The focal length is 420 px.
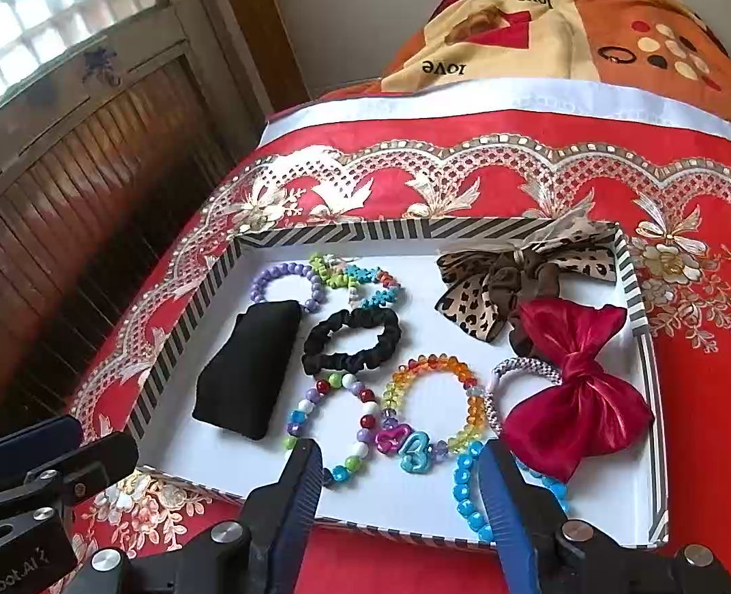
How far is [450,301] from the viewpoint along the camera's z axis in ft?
0.940

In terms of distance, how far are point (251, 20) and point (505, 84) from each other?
0.541 metres

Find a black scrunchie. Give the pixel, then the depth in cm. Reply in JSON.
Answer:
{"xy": [353, 342], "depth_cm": 29.4}

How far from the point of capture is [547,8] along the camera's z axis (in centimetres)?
47.8

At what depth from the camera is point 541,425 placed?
0.637 ft

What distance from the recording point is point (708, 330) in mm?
220

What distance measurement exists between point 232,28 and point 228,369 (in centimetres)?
68.0

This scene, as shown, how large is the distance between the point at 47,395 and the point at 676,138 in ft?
2.558

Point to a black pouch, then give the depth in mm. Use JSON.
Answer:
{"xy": [247, 369], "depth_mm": 262}

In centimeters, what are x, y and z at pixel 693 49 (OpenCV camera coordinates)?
(42.6, -35.6, 36.3)

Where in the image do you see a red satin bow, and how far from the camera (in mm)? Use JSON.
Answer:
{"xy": [578, 390], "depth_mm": 201}

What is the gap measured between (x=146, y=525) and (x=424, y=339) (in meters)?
0.238

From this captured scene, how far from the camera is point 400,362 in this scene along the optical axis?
0.272m

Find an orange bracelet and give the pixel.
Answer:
[435, 400]

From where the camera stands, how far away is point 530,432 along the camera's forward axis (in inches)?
7.63

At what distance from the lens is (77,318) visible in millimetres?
473

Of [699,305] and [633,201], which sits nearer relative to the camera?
[699,305]

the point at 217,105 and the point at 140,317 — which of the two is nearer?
the point at 140,317

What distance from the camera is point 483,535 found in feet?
0.574

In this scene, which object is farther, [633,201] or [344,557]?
[633,201]

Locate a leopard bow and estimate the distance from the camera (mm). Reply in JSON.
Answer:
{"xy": [500, 277], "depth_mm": 269}

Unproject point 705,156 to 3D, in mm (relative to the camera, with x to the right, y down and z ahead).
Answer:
(326, -151, 296)
